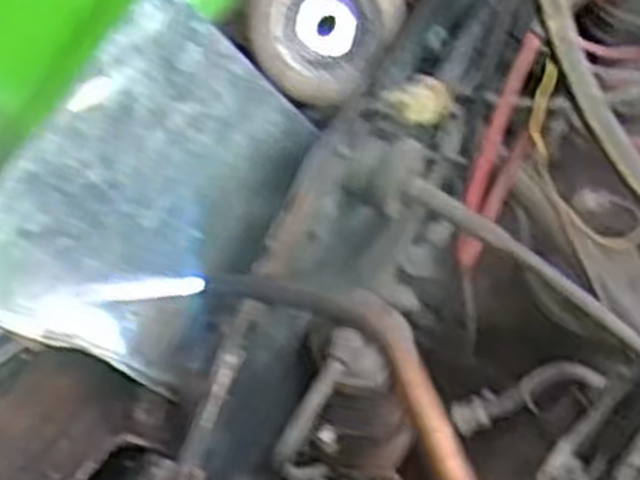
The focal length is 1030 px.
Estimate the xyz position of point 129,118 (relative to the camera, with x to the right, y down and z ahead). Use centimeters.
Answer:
(-9.2, -5.8, 49.4)

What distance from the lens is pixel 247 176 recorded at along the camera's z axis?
0.55m

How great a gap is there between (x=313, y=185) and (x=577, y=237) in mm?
276

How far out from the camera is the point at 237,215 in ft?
1.80

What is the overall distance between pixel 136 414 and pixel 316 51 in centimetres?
22.2

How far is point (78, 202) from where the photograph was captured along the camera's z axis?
0.49m

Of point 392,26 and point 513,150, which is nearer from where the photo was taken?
point 392,26

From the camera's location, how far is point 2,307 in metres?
0.48

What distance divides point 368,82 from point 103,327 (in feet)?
0.66

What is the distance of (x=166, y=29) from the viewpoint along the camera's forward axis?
49.8cm

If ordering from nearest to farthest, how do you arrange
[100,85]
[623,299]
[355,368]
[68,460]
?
[100,85]
[68,460]
[355,368]
[623,299]

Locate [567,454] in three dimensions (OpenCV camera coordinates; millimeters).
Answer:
(119, 104, 502)

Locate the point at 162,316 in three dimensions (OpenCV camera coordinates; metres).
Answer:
(-0.082, 0.040, 0.535)

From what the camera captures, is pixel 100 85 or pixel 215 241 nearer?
pixel 100 85

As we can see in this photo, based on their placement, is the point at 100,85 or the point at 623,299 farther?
the point at 623,299

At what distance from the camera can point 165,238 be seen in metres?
0.53

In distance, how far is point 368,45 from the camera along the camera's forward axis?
0.58 meters

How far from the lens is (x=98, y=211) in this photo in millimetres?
497

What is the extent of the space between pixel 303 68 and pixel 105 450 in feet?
0.76

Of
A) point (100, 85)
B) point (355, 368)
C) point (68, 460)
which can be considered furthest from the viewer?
point (355, 368)

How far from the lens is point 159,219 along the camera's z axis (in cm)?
52.1

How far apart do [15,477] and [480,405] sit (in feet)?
1.28

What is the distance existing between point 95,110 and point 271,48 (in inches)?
4.84
